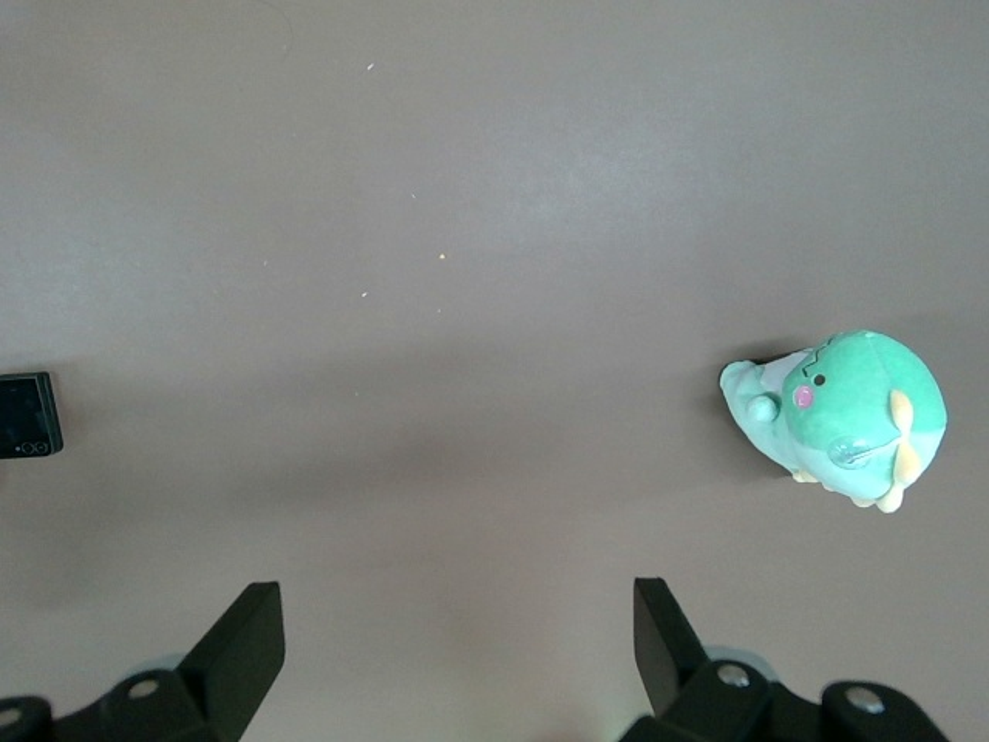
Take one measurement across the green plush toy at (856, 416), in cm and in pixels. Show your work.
Physical size ≈ 13.5 cm
Edge pixels: (776, 358), (926, 467)
Size in the image = sqrt((926 - 776)^2 + (467 - 358)^2) = 185 px
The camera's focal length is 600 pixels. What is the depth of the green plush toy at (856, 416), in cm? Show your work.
Depth = focal length * physical size / size in the image = 600 * 13.5 / 185 = 43.8 cm
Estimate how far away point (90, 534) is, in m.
0.627
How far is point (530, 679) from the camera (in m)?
0.653
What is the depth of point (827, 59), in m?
0.520
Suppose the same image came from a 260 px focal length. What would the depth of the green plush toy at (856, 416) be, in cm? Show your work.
Depth = focal length * physical size / size in the image = 260 * 13.5 / 185 = 19.0 cm
